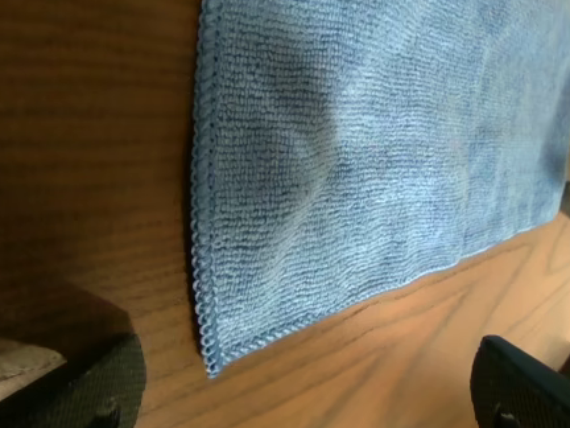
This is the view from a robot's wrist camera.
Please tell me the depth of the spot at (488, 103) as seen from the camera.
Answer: 20.6 centimeters
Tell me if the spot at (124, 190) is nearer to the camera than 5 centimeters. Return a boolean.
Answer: false
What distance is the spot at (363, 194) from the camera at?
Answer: 15.0 centimeters
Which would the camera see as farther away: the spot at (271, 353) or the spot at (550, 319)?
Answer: the spot at (550, 319)
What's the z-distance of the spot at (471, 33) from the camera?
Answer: 17.9 centimeters
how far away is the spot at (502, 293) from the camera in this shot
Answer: 27.9 centimeters
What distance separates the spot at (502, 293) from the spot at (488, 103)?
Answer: 13.7 centimeters
